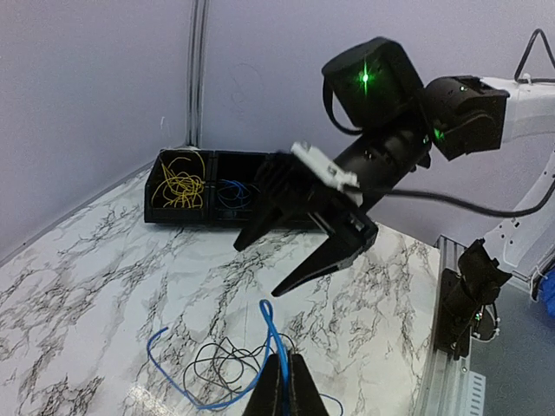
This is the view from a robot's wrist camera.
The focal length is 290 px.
depth of the spot at (482,73): 42 centimetres
depth of the spot at (322,342): 39 centimetres
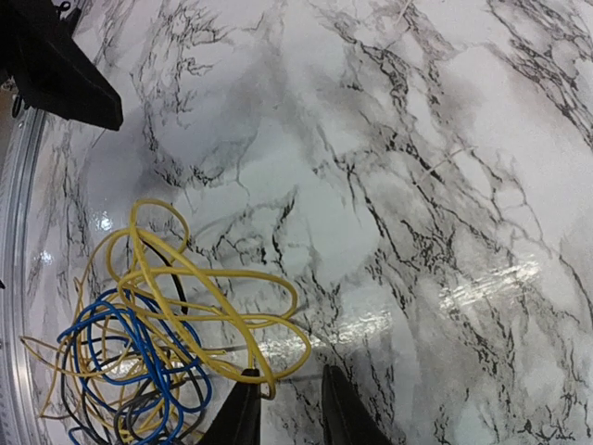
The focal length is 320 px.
depth of the spot at (413,69): 13 centimetres
depth of the spot at (270,181): 14 centimetres
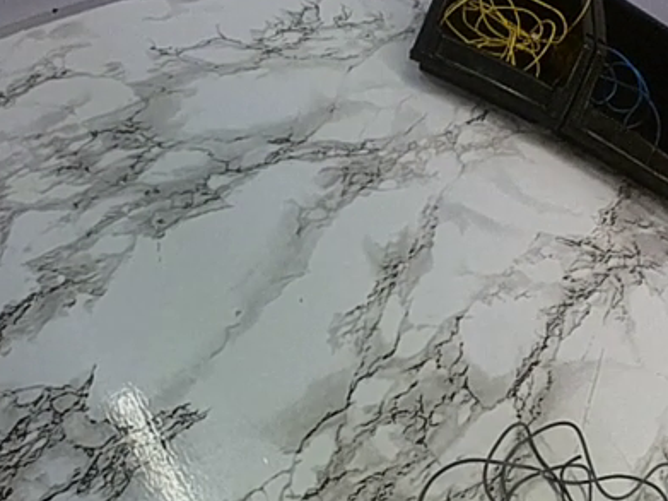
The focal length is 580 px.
depth of the spot at (183,359): 27 centimetres
depth of the spot at (593,50): 38 centimetres
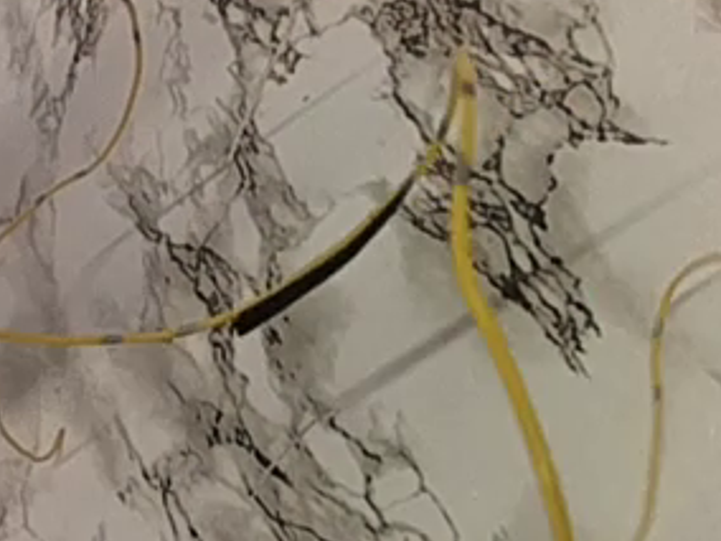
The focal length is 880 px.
depth of the spot at (24,321): 26 centimetres
depth of the spot at (521,283): 20 centimetres
